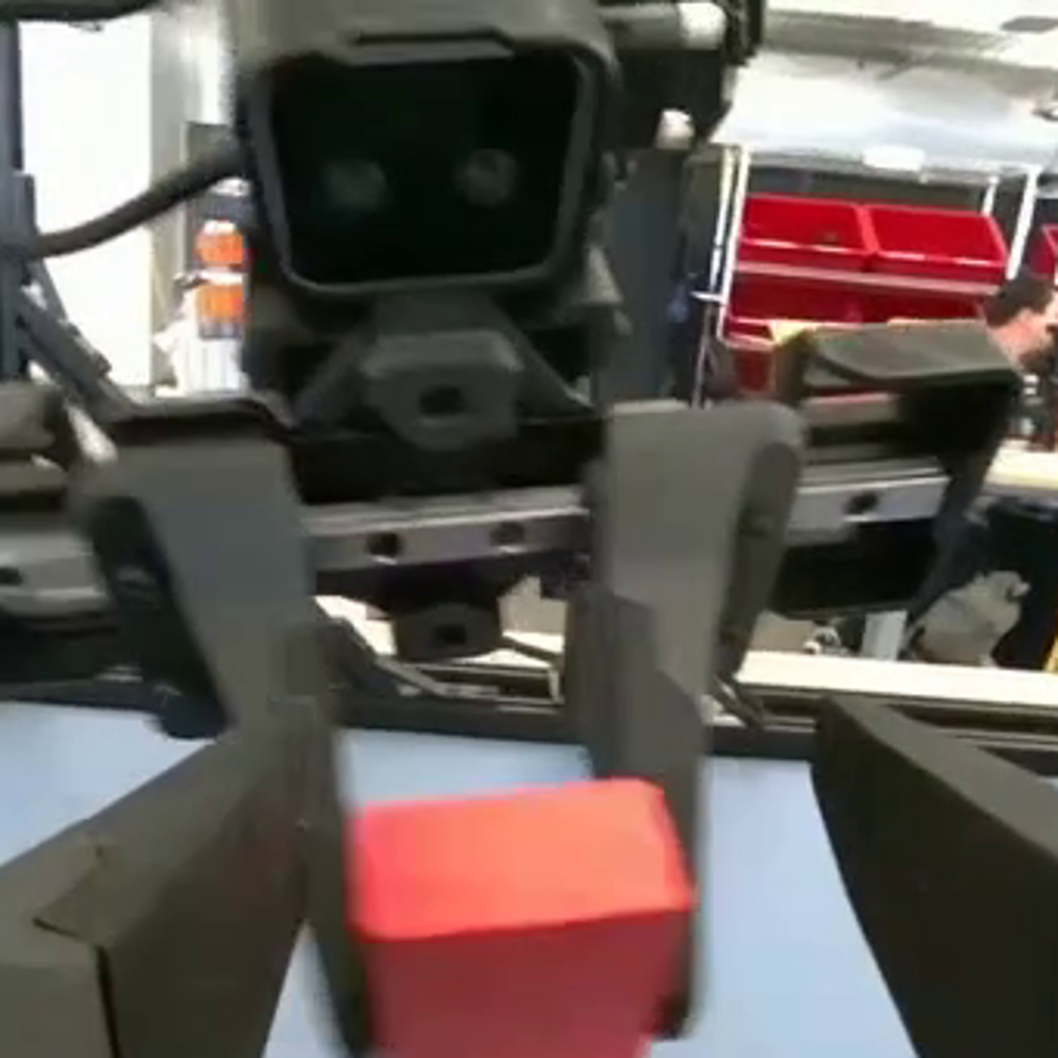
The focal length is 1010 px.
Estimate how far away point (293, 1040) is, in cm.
34.2
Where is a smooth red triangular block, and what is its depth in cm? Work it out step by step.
Pixel: (522, 895)
Endpoints: (369, 975), (683, 940)
Size in the image = sqrt((683 - 369)**2 + (975 - 940)**2) = 316 px
True size ~ 3.2 cm
Distance = focal length * true size / size in the image = 1010 * 3.2 / 316 = 10.2 cm
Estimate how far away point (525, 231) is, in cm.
15.9
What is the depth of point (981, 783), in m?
0.08
